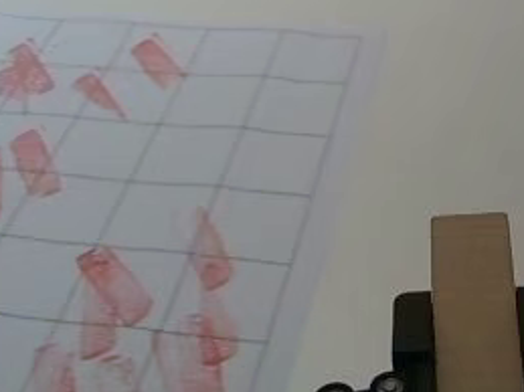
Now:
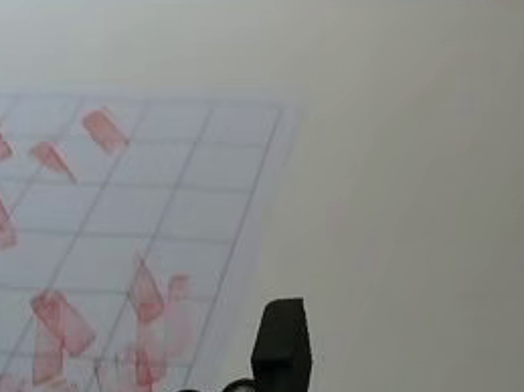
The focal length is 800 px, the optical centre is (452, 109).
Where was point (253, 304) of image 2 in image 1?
[334, 271]
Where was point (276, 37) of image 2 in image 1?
out of view
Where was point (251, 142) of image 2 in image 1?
[327, 78]
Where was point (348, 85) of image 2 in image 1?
[438, 14]
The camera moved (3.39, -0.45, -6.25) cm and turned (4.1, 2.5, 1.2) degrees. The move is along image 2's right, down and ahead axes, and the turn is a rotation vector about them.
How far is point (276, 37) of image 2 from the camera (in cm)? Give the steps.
Same point in image 1: out of view, so can't triangulate
Estimated depth ≈ 48.0 cm
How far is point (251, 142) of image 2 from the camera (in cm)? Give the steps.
Same point in image 1: (327, 78)
Lens distortion: small
Corrected for the turn = (327, 78) rotated by (-4.1, -2.5, -1.2) degrees = (291, 138)
Parallax in x = 291 - 251 = 40 px
Pixels from centre = 291 - 452 = -161 px
Depth = (focal length * move right - pixels from centre * move ahead) / parallax = (800 * 3.39 - (-161) * (-6.25)) / 40 = (2712 - 1006.25) / 40 = 1705.75 / 40 = 42.6 cm
